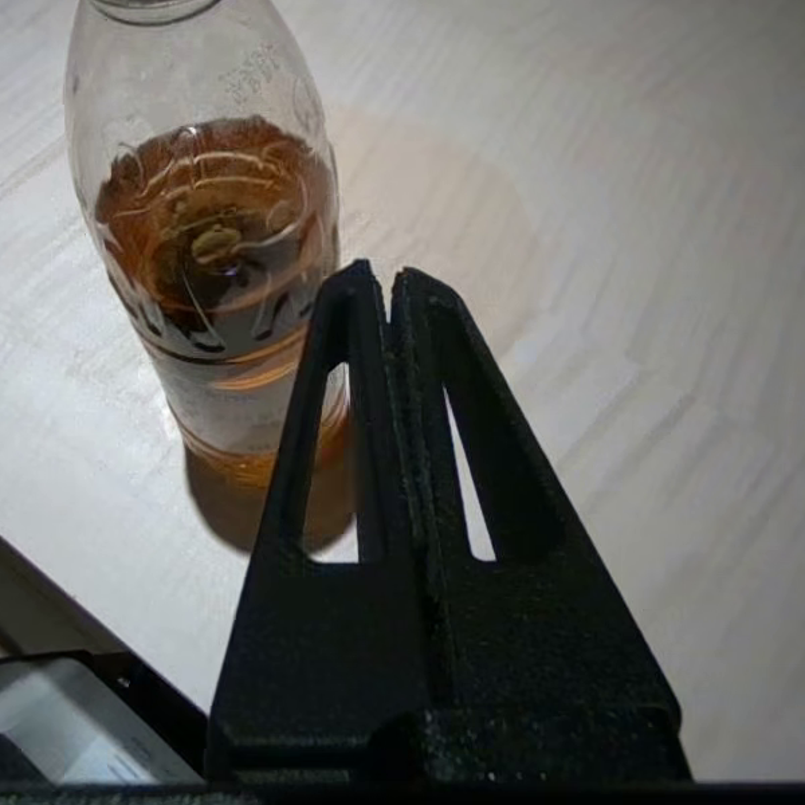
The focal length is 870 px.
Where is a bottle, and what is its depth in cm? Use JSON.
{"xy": [195, 169], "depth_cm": 19.5}
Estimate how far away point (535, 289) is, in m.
0.362
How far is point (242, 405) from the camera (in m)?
0.262
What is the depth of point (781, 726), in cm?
27.8
